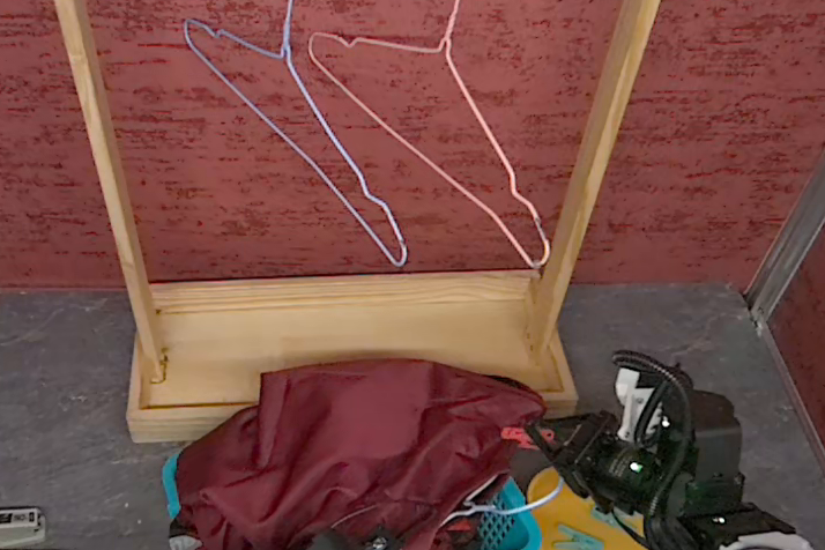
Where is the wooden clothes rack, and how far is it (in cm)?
(188, 342), 117.9 cm
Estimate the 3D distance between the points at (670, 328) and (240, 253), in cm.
62.7
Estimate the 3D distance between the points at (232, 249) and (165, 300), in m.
0.121
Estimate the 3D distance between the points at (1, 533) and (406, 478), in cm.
46.8
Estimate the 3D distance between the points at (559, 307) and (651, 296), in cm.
27.1
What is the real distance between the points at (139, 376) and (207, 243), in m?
0.226
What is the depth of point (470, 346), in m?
1.168
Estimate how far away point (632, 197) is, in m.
1.122
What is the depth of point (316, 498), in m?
0.831
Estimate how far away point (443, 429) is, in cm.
87.6
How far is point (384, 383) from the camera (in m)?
0.936
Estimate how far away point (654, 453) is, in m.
0.721
